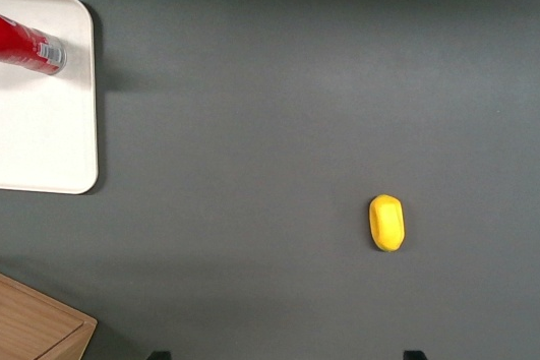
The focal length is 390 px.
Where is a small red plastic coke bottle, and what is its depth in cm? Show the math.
Position in the image: (5, 41)
Endpoints: (14, 63), (24, 26)
Apparent size = sqrt((24 - 14)**2 + (63 - 26)**2) = 38 px
Actual size ~ 4.6 cm
Depth = focal length * actual size / apparent size = 390 * 4.6 / 38 = 47.2 cm
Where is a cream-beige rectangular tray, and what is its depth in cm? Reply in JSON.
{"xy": [37, 134], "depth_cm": 56.0}
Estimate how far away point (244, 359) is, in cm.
63.7
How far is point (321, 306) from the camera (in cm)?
62.0
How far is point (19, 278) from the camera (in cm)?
60.4
